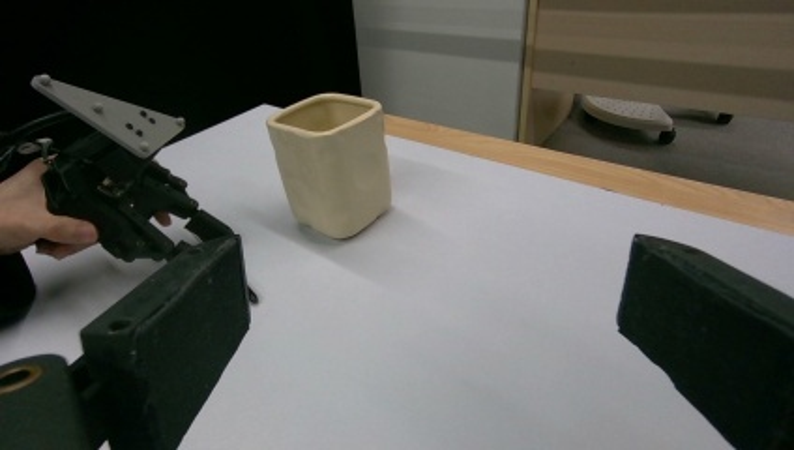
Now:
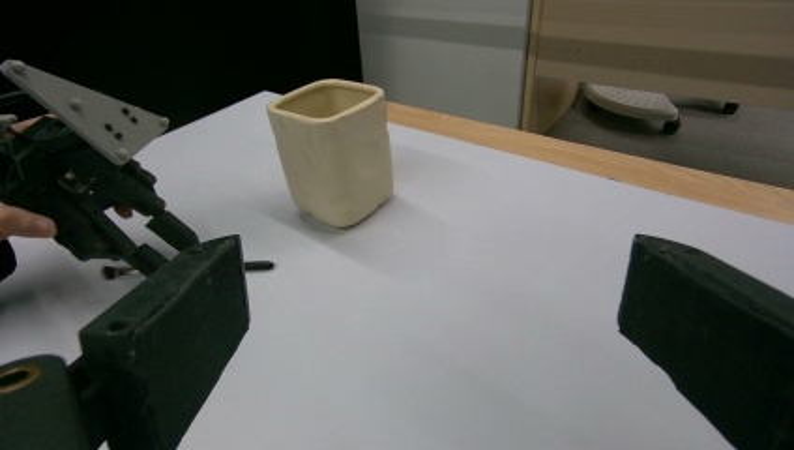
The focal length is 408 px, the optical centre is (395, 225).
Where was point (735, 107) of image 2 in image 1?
[728, 118]
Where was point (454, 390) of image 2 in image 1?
[452, 401]
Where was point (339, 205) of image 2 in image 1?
[338, 217]
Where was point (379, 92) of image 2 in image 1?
[376, 106]
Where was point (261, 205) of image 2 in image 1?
[260, 217]
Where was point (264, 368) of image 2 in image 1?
[263, 380]
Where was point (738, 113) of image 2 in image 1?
[733, 123]
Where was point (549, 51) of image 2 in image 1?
[545, 63]
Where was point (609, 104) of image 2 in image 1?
[605, 114]
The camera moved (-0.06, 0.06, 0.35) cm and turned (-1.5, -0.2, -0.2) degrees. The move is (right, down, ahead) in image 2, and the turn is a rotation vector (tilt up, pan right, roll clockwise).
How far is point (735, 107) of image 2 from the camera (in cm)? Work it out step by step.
In image 1: (728, 118)
Lens distortion: small
Without the rotation = (728, 118) rotated by (1.5, 0.2, 0.2) degrees = (733, 107)
Parallax in x = 733 − 735 = -2 px, too small to triangulate
Depth by eye ≈ 173.9 cm
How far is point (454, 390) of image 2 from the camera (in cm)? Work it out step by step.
In image 1: (452, 401)
Lens distortion: small
Without the rotation = (452, 401) rotated by (1.5, 0.2, 0.2) degrees = (452, 389)
Parallax in x = 452 − 454 = -2 px, too small to triangulate
Depth by eye ≈ 24.0 cm
